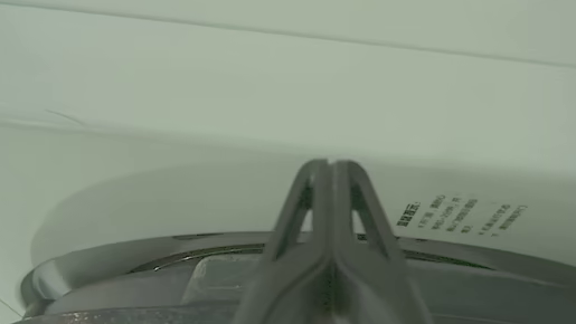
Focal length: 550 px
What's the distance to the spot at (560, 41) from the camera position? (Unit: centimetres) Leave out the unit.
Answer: 25.6
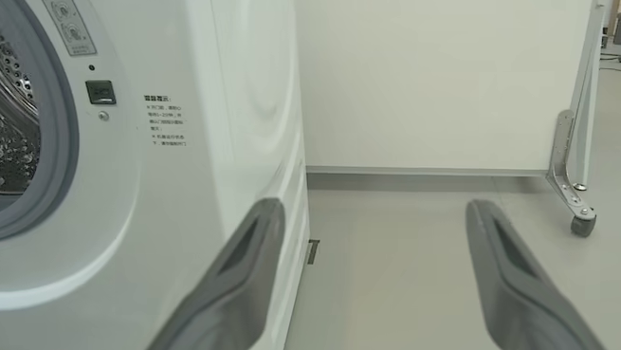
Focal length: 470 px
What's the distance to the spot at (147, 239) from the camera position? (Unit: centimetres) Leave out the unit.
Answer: 45.6
